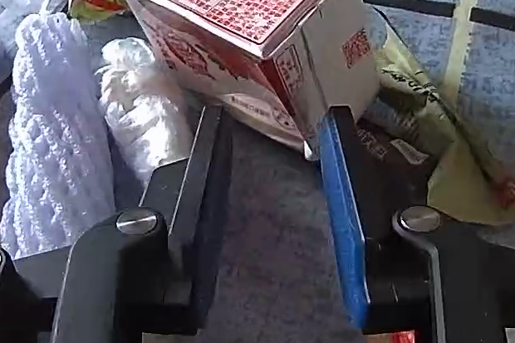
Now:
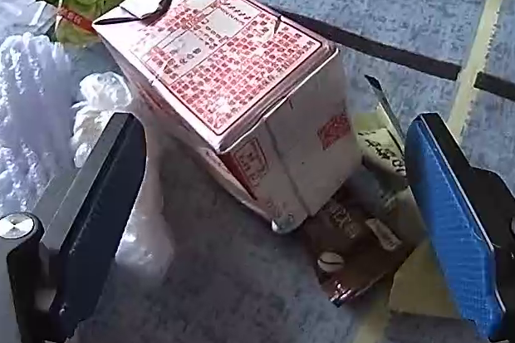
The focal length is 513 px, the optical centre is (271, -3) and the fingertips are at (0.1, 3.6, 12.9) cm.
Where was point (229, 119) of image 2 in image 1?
[267, 30]
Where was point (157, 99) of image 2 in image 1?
[182, 46]
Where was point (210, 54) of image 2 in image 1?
out of view
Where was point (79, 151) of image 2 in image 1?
[109, 110]
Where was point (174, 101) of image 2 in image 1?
[211, 27]
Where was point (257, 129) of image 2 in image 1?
[293, 36]
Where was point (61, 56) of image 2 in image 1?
[78, 31]
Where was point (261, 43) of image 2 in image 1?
out of view
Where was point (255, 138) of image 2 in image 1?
[292, 45]
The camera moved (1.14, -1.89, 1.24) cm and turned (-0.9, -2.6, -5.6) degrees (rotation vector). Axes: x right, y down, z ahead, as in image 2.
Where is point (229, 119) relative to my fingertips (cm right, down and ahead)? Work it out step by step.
Same point in image 1: (267, 30)
Lens distortion: small
With the camera's turn undone = (267, 30) rotated by (0.9, 2.6, 5.6) degrees = (287, 23)
Parallax in y = 23 - 119 = -96 px
Pixels from centre = 23 - (-3) = 26 px
Depth = (focal length * move down - pixels from centre * move ahead) / parallax = (513 * (-1.89) - 26 * 1.24) / (-96) = (-969.57 - 32.24) / (-96) = -1001.81 / (-96) = 10.4 cm
Right of the camera = (x - centre x) * depth / focal length = (229 - 271) * 10.4 / 513 = -0.9 cm
Down from the camera = (y - centre y) * depth / focal length = (119 - (-3)) * 10.4 / 513 = 2.5 cm
From the fingertips = (right, down, depth) - fingertips = (-0.9, 2.5, 10.4) - (0.1, 3.6, 12.9) = (-1.0, -1.1, -2.5) cm
Would the fingertips close on that exact spot? maybe
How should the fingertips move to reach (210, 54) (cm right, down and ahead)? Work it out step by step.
Same point in image 1: out of view, so can't triangulate
Depth: about 12.4 cm
Right of the camera = (x - centre x) * depth / focal length = (210 - 271) * 12.4 / 513 = -1.5 cm
Down from the camera = (y - centre y) * depth / focal length = (54 - (-3)) * 12.4 / 513 = 1.4 cm
From the fingertips = (right, down, depth) - fingertips = (-1.5, 1.4, 12.4) - (0.1, 3.6, 12.9) = (-1.6, -2.2, -0.5) cm
Would the fingertips close on that exact spot? no
